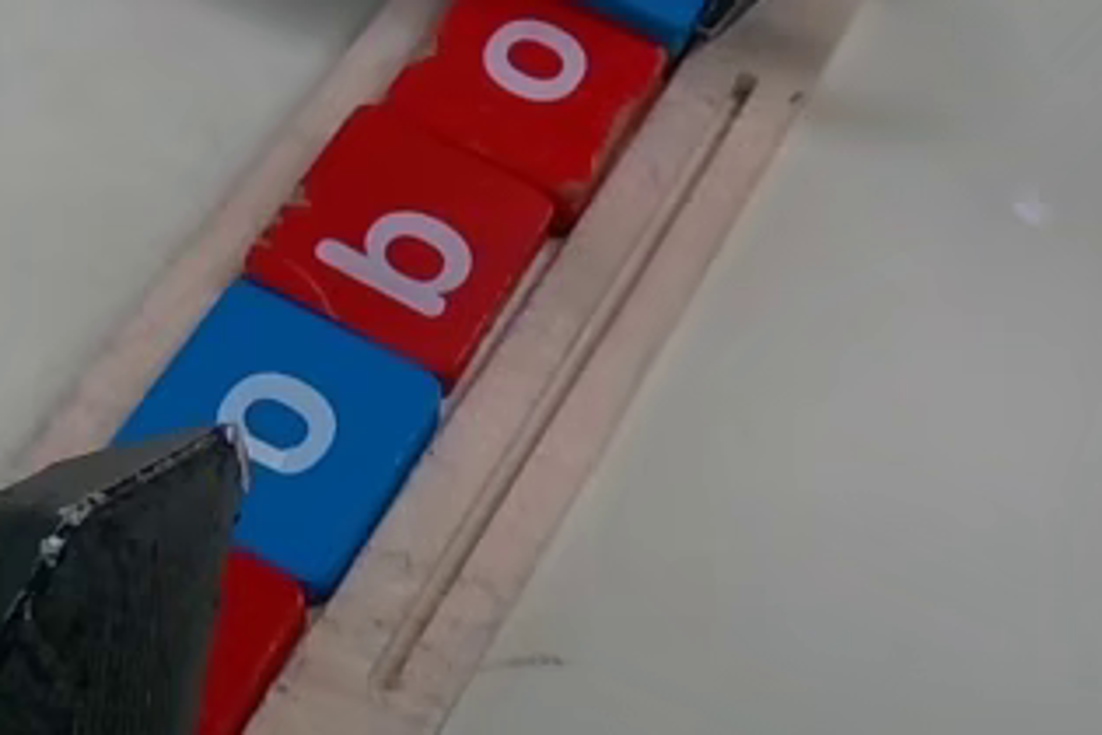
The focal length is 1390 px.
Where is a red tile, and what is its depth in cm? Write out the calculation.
Position in the image: (407, 239)
Opposite edges: (302, 182), (506, 298)
Size in the image = √((506 − 302)² + (298 − 182)²) = 235 px
Actual size ≈ 3.2 cm
Depth = focal length × actual size ÷ size in the image = 1390 × 3.2 ÷ 235 = 18.9 cm
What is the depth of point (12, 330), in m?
0.176
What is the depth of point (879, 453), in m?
0.187
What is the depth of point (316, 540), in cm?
16.5
